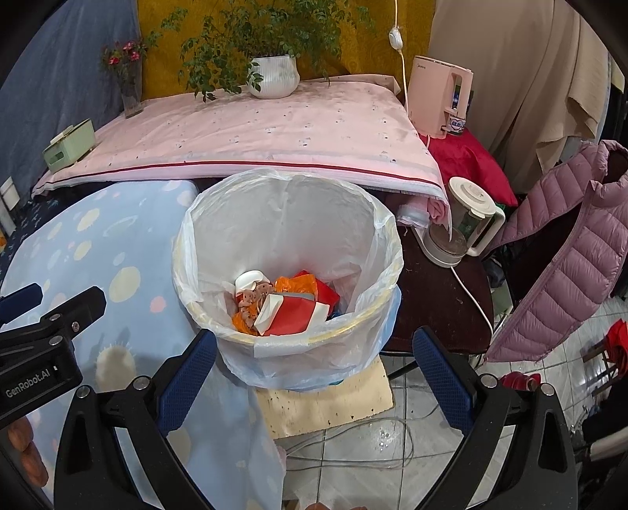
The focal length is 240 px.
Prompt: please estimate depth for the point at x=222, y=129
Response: About 16.6 in.

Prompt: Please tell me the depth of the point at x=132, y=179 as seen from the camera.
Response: It's 14.2 in away.

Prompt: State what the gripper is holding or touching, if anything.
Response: Nothing, its jaws are open and empty.

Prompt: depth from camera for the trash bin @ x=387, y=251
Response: I'd estimate 9.5 in.

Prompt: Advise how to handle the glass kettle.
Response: Grip it by its pale handle and keep it upright, taking care not to knock the glass.

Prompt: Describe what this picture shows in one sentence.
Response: A gripper faces a bin lined with a white plastic bag holding some colorful wrappers, surrounded by a spotted blue cover, a pink cloth-covered surface with plants, a glass kettle on a dark seat and a puffy mauve jacket.

